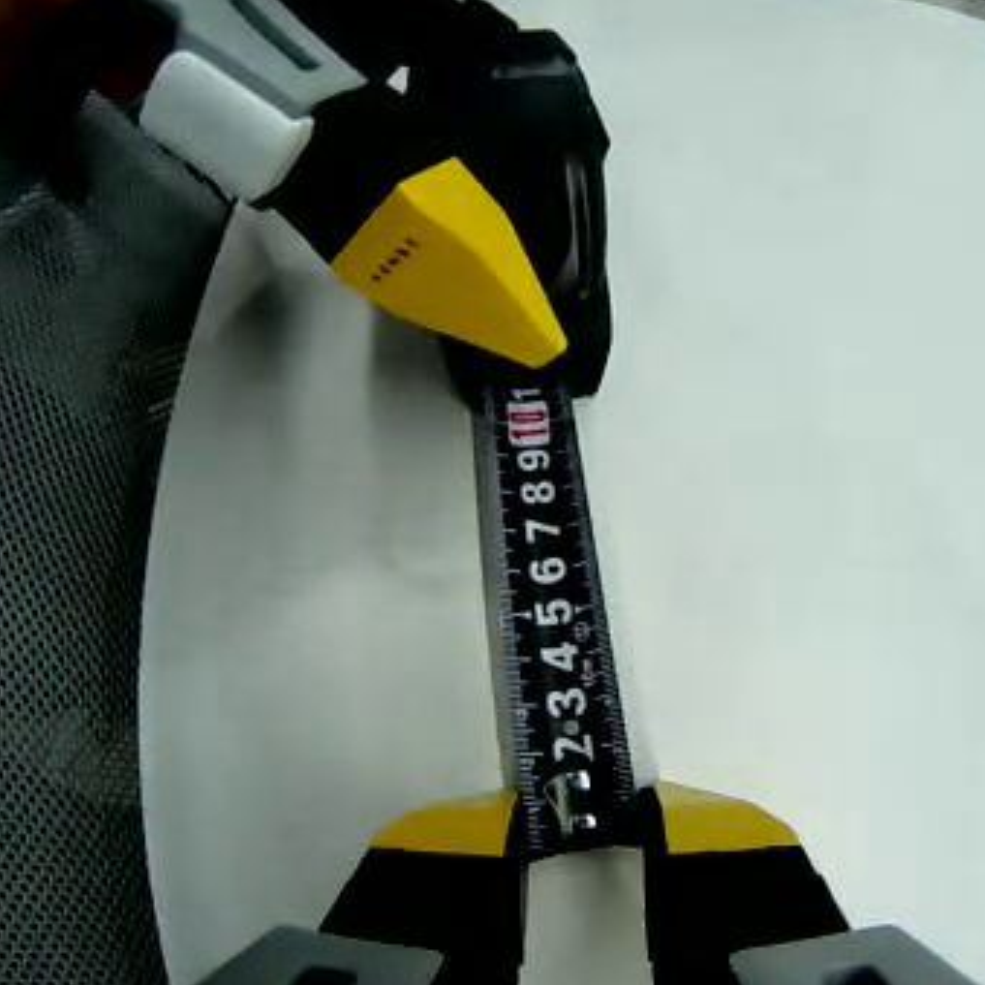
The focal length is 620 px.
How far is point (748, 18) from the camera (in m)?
0.308
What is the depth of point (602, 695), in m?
0.125
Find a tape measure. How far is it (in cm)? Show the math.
Position in the image: (553, 666)
Opposite edges: (491, 621), (603, 603)
Apparent size = √((603 − 491)² + (621 − 603)²) = 113 px
Real size ≈ 2.5 cm
Depth = focal length × real size / apparent size = 620 × 2.5 / 113 = 13.7 cm
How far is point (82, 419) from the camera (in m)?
0.163
